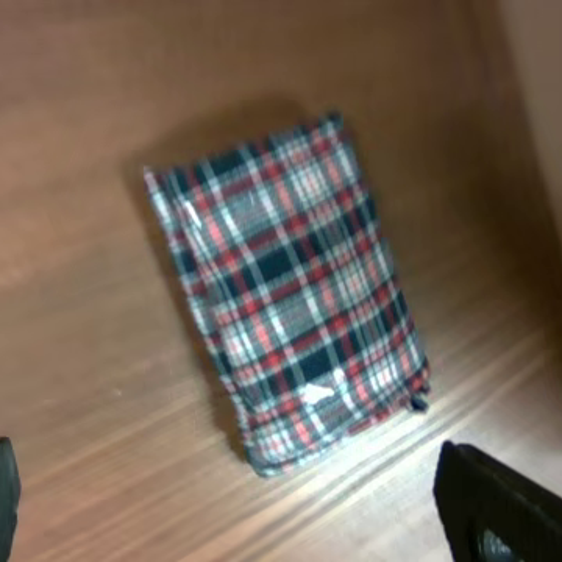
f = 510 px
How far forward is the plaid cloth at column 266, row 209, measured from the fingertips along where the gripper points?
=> 24.4 cm
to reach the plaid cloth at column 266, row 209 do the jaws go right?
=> Yep
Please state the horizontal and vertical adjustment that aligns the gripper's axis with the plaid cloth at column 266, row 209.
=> 1.6 cm to the right and 2.4 cm down
